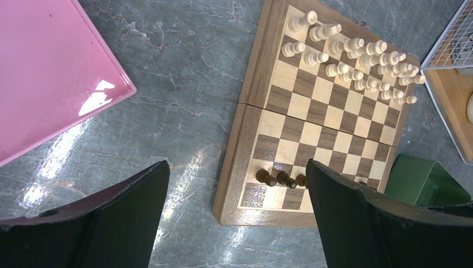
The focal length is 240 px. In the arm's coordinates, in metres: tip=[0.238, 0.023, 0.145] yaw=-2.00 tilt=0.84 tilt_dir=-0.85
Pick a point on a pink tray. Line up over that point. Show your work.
Pink tray: pixel (64, 79)
Going straight down, the gripper lands at: (187, 136)
Error right in the picture ≈ -0.110 m
Error up in the picture ≈ 0.058 m
Picture right, in the arm's axes = (cos(yaw), sin(yaw)) = (cos(-2.00), sin(-2.00)) = (-0.416, -0.909)
Picture up, in the arm's axes = (-sin(yaw), cos(yaw)) = (0.909, -0.416)
Move = error right × picture right + error up × picture up = -0.110 × (-0.416, -0.909) + 0.058 × (0.909, -0.416) = (0.098, 0.076) m
New position = tip + move = (0.238, 0.023) + (0.098, 0.076) = (0.336, 0.099) m
Length of the move = √(0.098² + 0.076²) = 0.124 m
Lined up to begin with (within 0.02 m)? 0.124 ≥ 0.02, so no
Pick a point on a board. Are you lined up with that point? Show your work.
Board: pixel (294, 100)
Going straight down, the gripper lands at: (187, 136)
Error right in the picture ≈ 0.125 m
Error up in the picture ≈ 0.041 m
Picture right, in the arm's axes = (cos(yaw), sin(yaw)) = (cos(-2.00), sin(-2.00)) = (-0.416, -0.909)
Picture up, in the arm's axes = (-sin(yaw), cos(yaw)) = (0.909, -0.416)
Move = error right × picture right + error up × picture up = 0.125 × (-0.416, -0.909) + 0.041 × (0.909, -0.416) = (-0.015, -0.131) m
New position = tip + move = (0.238, 0.023) + (-0.015, -0.131) = (0.223, -0.108) m
Length of the move = √((-0.015)² + (-0.131)²) = 0.132 m
Lined up (within 0.02 m)? 0.132 ≥ 0.02, so no
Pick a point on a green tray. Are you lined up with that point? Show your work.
Green tray: pixel (416, 178)
Going straight down, the gripper lands at: (187, 136)
Error right in the picture ≈ 0.368 m
Error up in the picture ≈ -0.087 m
Picture right, in the arm's axes = (cos(yaw), sin(yaw)) = (cos(-2.00), sin(-2.00)) = (-0.416, -0.909)
Picture up, in the arm's axes = (-sin(yaw), cos(yaw)) = (0.909, -0.416)
Move = error right × picture right + error up × picture up = 0.368 × (-0.416, -0.909) + (-0.087) × (0.909, -0.416) = (-0.232, -0.298) m
New position = tip + move = (0.238, 0.023) + (-0.232, -0.298) = (0.006, -0.275) m
Length of the move = √((-0.232)² + (-0.298)²) = 0.378 m
Lined up (within 0.02 m)? 0.378 ≥ 0.02, so no
